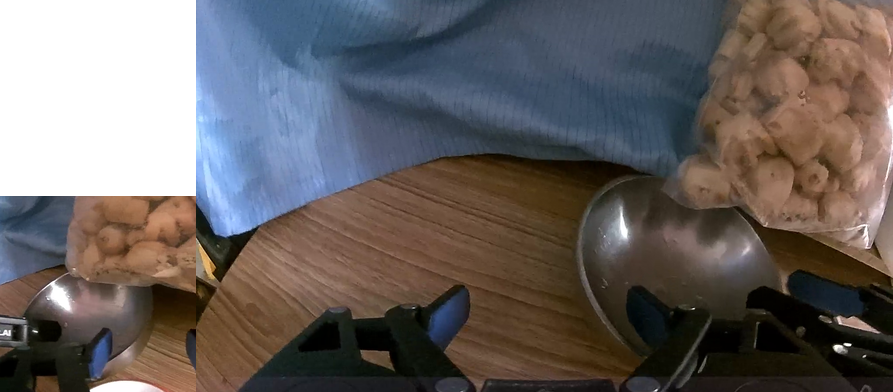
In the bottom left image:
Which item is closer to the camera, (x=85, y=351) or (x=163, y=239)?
(x=85, y=351)

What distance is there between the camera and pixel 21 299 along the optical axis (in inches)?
13.24

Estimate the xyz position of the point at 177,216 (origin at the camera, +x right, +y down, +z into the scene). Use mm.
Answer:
(39, -39, 111)

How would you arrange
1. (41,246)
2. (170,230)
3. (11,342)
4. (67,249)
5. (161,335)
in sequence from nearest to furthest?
(170,230)
(11,342)
(67,249)
(161,335)
(41,246)

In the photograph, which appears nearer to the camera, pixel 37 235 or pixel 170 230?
pixel 170 230

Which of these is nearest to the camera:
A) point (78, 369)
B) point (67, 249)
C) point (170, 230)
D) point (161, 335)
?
point (78, 369)

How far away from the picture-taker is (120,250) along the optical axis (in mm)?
141

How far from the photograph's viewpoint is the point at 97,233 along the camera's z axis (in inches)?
5.96

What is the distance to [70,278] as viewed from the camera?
8.79 inches

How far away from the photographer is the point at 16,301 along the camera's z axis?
0.34 meters

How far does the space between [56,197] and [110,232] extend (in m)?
0.21

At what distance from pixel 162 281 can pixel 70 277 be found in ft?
0.36

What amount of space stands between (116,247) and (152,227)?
2.8 centimetres

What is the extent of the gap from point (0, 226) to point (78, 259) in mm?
257

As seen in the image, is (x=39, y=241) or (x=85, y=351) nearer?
(x=85, y=351)

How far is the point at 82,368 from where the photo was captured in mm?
79

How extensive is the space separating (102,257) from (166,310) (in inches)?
4.50

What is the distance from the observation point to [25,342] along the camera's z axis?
180 millimetres

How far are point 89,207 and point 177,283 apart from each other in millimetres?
74

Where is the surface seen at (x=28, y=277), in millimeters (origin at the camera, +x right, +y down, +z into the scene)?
(-114, -25, 378)

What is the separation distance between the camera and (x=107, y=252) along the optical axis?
149 mm

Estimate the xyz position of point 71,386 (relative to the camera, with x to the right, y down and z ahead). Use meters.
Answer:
(-0.009, 0.028, 0.069)

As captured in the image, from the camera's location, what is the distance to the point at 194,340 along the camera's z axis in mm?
101
